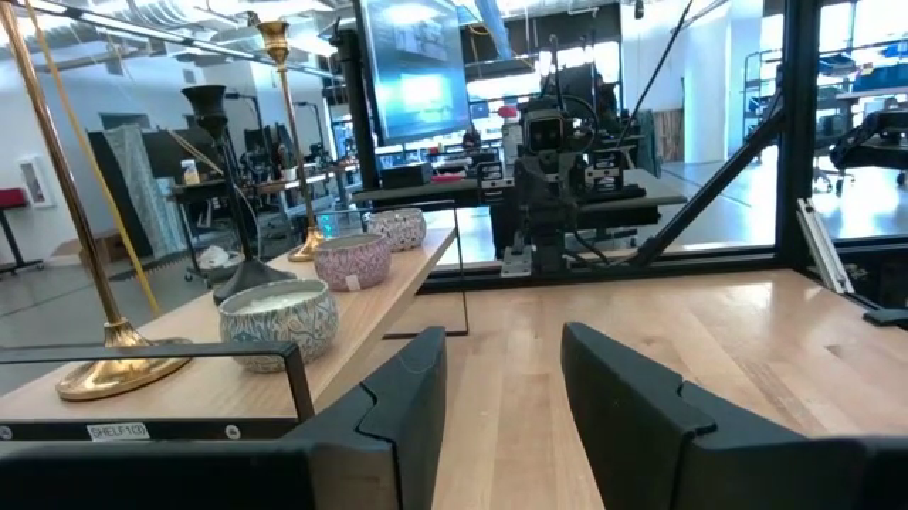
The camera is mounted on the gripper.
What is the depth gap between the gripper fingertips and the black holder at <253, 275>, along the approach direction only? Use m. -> 0.261 meters
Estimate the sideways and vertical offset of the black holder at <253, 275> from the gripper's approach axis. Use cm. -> left: 18.3 centimeters, then down: 8.9 centimeters
